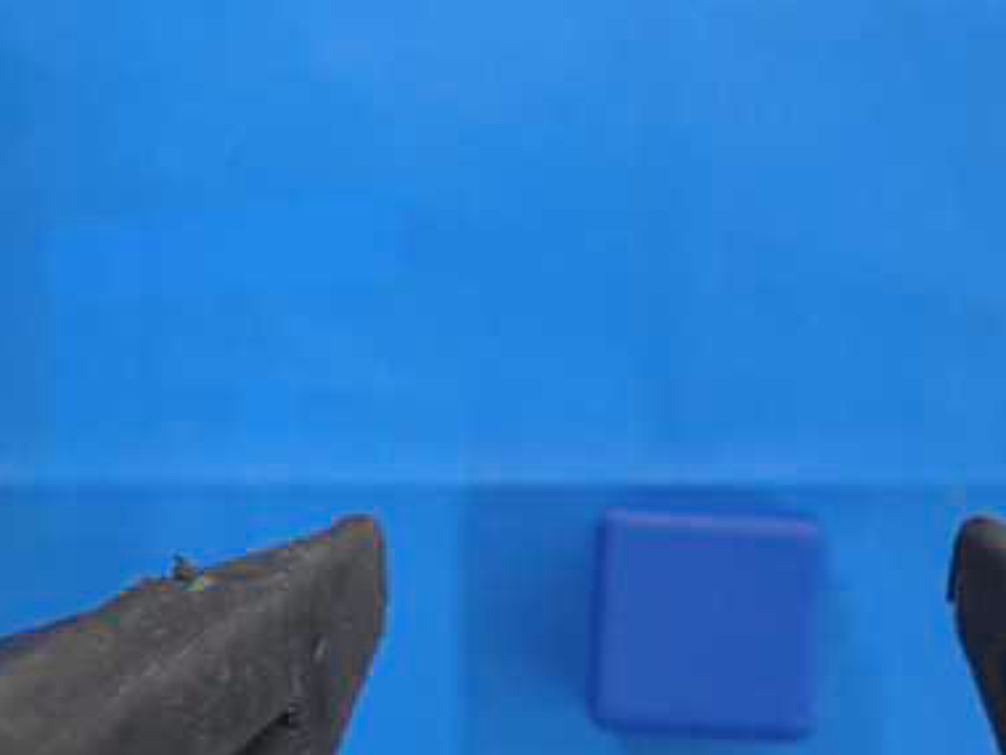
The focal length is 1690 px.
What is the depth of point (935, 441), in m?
0.342
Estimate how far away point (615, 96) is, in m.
0.347
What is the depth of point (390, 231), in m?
0.347
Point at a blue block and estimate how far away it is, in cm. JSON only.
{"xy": [708, 597], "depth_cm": 30.3}
